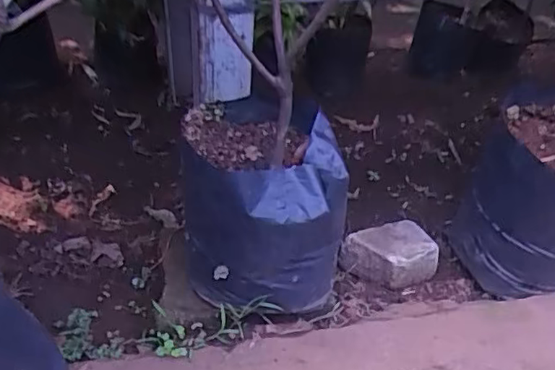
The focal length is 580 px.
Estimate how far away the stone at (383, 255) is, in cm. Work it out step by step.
Endpoints: (340, 255), (439, 255)
True size ≈ 16.9 cm
Size in the image = 439 − 340 = 99 px
Distance = focal length × true size / size in the image = 580 × 16.9 / 99 = 99.0 cm
